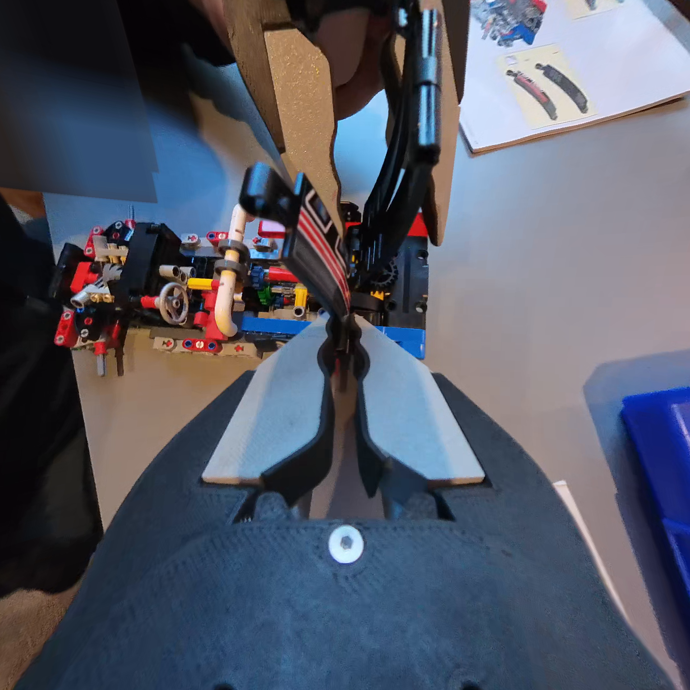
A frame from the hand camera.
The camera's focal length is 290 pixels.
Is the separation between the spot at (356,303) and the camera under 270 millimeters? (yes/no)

yes

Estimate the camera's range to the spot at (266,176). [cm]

6.0

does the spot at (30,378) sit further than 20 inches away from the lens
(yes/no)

no

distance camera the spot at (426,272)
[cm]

16.3

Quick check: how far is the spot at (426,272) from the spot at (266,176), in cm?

12.0

